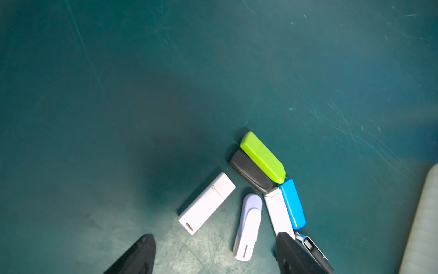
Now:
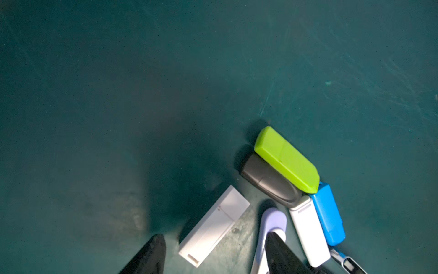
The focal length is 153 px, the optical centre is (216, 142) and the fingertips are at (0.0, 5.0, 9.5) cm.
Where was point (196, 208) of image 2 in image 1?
[195, 187]
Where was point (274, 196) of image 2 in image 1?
[253, 182]
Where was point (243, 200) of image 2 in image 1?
[230, 183]
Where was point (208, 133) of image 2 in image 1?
[208, 131]
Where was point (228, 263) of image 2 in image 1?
[215, 238]
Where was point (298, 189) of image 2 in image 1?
[270, 179]
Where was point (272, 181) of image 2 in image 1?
[252, 171]
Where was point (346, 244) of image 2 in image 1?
[307, 231]
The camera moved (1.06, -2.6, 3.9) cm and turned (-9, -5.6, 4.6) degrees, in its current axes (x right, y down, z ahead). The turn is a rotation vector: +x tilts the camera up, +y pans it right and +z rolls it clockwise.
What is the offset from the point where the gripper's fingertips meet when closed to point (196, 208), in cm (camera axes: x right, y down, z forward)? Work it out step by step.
In image 1: (195, 187)
Lens distortion: small
Corrected for the turn = (195, 187) rotated by (9, 5.6, -4.6) degrees = (213, 162)
Disparity in y = 162 - 208 = -46 px
Pixels from centre = 162 - 142 = 20 px
Depth = (focal length × move down - pixels from centre × move ahead) / disparity = (153 × (-2.6) - 20 × 3.9) / (-46) = (-397.8 - 78) / (-46) = -475.8 / (-46) = 10.3 cm
Right of the camera ≈ -1.4 cm
Down from the camera ≈ 4.1 cm
From the fingertips = (right, down, depth) - fingertips = (-1.4, 4.1, 10.3) - (0.0, 5.0, 9.5) = (-1.4, -0.9, 0.8) cm
Between the fingers? maybe
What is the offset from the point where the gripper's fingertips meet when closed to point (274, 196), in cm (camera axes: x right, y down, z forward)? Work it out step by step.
In image 1: (253, 182)
Lens distortion: small
Corrected for the turn = (253, 182) rotated by (9, 5.6, -4.6) degrees = (270, 154)
Disparity in y = 154 - 196 = -42 px
Pixels from centre = 154 - 142 = 12 px
Depth = (focal length × move down - pixels from centre × move ahead) / disparity = (153 × (-2.6) - 12 × 3.9) / (-42) = (-397.8 - 46.8) / (-42) = -444.6 / (-42) = 10.6 cm
Right of the camera ≈ 4.0 cm
Down from the camera ≈ 3.4 cm
From the fingertips = (right, down, depth) - fingertips = (4.0, 3.4, 10.6) - (0.0, 5.0, 9.5) = (4.0, -1.6, 1.1) cm
Between the fingers? no
